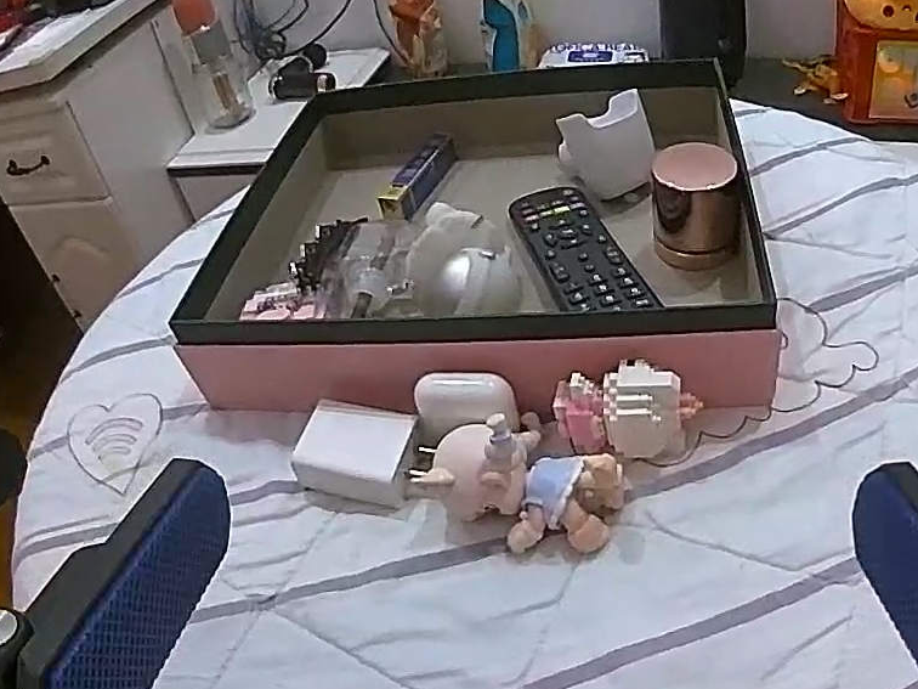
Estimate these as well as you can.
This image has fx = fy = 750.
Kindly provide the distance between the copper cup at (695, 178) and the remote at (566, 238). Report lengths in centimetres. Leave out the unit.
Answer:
7.7
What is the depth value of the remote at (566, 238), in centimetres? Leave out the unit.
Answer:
39.9
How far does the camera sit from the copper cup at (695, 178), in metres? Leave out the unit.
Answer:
0.368
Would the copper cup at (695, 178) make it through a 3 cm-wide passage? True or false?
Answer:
false
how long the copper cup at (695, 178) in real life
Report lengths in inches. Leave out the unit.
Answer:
2.6
